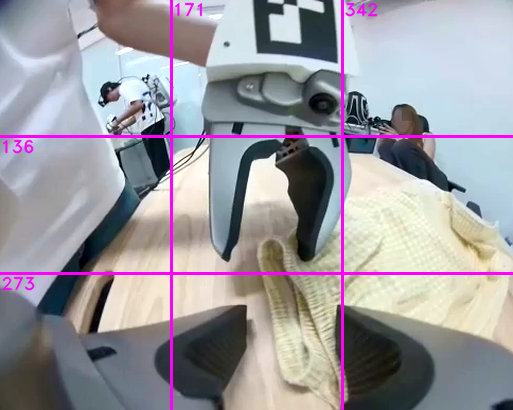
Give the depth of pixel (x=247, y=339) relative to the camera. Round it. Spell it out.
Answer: four inches
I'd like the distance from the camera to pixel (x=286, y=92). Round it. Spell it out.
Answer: four inches
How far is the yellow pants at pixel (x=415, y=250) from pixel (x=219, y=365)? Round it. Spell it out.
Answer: seven inches
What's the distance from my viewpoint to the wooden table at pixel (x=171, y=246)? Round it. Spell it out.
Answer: seven inches
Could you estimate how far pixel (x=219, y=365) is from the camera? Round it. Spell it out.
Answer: two inches
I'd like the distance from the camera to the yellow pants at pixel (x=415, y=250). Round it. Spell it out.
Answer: four inches
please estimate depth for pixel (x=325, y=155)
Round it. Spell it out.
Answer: four inches
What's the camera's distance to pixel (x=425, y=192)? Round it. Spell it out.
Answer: seven inches
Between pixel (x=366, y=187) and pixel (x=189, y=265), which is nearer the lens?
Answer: pixel (x=189, y=265)
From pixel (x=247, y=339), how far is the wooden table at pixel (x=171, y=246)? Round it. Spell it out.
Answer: five inches
